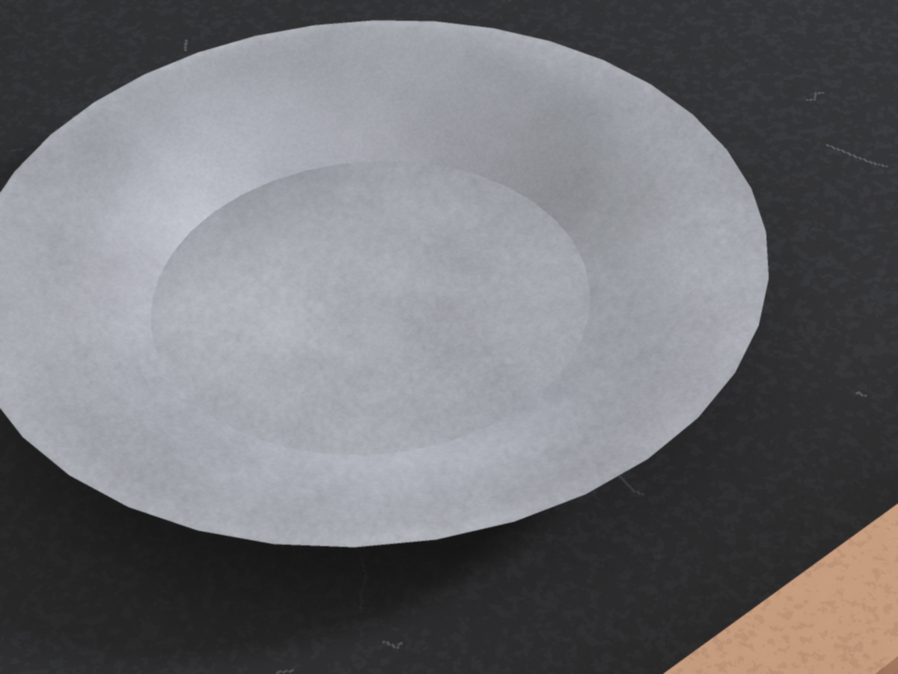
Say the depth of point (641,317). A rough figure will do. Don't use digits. sixteen inches
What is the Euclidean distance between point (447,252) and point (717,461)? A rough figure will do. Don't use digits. three inches
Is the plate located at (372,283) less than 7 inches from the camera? no
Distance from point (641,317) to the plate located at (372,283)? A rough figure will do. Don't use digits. two inches
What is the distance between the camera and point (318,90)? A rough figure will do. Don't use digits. eighteen inches
